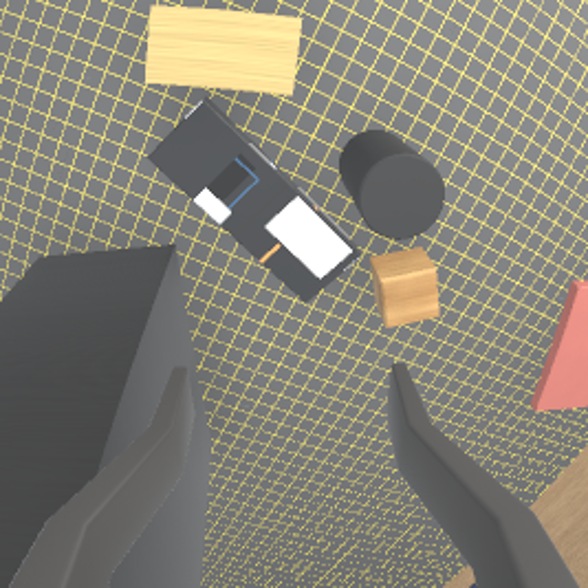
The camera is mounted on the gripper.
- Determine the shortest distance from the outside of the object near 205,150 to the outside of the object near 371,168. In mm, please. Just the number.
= 18
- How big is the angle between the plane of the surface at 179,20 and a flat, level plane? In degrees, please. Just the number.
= 0
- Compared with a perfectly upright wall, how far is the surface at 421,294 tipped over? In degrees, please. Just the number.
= 90
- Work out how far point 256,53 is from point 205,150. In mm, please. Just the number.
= 57
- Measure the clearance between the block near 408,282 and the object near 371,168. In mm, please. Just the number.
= 32
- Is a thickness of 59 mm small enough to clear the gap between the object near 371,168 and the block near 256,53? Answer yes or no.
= no
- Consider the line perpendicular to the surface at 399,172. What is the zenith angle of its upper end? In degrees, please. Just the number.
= 0
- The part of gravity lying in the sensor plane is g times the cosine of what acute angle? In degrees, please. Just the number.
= 62
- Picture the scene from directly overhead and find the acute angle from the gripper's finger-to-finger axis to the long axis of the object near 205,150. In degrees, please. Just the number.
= 47
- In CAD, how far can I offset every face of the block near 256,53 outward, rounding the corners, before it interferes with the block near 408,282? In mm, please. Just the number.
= 103
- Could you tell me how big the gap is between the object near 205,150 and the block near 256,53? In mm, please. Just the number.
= 8
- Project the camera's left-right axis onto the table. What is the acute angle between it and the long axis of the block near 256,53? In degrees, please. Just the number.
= 7
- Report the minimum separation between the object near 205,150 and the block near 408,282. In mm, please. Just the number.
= 10
